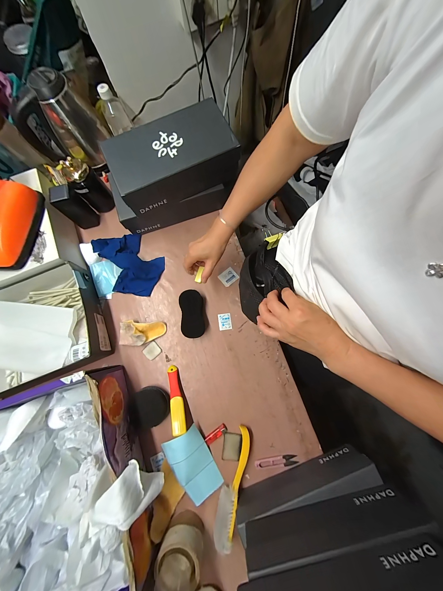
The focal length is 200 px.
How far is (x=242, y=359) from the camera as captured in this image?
0.545 m

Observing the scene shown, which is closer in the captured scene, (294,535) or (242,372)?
(294,535)

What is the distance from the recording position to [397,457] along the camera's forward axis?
1109 mm

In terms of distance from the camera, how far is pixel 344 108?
0.208 m

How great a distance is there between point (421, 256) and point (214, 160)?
45.2 centimetres

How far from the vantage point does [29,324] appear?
544 mm

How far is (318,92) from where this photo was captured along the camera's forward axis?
21.4cm

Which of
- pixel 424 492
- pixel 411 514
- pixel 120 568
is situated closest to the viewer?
pixel 120 568

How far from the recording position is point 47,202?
53.6cm

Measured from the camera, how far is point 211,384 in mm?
532

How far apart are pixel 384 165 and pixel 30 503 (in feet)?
2.479

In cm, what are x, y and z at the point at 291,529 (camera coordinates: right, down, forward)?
(12.2, 40.8, 34.9)

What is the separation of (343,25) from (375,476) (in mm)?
669

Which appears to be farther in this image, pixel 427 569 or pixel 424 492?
pixel 424 492

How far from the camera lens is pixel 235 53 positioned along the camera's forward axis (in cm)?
54.0

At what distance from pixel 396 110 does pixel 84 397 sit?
0.644 metres

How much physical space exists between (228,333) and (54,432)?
1.462ft

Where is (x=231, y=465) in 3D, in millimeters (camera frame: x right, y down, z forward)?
(24, 416, 490)

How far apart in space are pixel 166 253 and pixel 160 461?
1.803 feet

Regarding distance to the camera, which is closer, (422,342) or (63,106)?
(422,342)

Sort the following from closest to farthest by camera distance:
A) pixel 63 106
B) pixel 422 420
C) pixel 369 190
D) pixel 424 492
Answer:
pixel 369 190 → pixel 422 420 → pixel 63 106 → pixel 424 492

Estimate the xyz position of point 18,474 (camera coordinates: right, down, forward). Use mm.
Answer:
(-395, 347, 389)

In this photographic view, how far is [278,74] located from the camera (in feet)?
1.907
